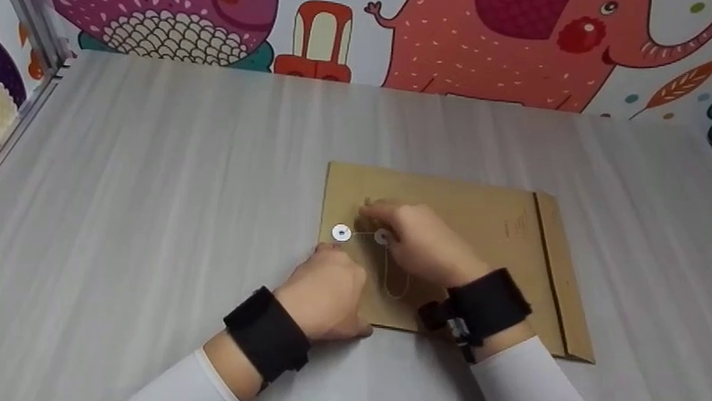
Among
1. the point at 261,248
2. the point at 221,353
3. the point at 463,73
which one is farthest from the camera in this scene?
the point at 463,73

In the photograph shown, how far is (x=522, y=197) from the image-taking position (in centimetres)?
71.5

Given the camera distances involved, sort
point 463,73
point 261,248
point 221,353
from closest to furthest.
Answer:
point 221,353
point 261,248
point 463,73

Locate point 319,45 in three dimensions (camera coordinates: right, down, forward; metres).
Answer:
(-0.061, -0.257, 0.756)

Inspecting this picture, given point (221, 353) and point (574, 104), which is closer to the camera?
point (221, 353)

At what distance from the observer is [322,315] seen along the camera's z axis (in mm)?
462

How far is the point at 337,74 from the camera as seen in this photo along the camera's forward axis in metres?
0.799

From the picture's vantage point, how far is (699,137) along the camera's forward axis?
85.8cm

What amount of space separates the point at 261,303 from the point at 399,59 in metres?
0.493

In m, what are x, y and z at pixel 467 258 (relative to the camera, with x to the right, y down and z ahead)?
(0.116, 0.060, 0.518)

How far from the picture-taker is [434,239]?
528 mm

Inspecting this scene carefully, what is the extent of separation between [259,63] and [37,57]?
1.289 feet

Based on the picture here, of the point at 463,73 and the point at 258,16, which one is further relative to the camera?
the point at 463,73

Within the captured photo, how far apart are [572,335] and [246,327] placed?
39.7 centimetres

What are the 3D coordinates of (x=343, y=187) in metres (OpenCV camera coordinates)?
(-0.019, -0.019, 0.681)

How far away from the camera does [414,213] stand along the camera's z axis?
54.8cm

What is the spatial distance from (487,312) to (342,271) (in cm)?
14.8

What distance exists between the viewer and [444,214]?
2.208 ft

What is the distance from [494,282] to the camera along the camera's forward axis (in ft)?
1.631

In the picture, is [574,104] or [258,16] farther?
[574,104]

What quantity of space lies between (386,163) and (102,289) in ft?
1.400

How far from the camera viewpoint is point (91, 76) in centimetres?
73.1

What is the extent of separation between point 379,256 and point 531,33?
42.3cm
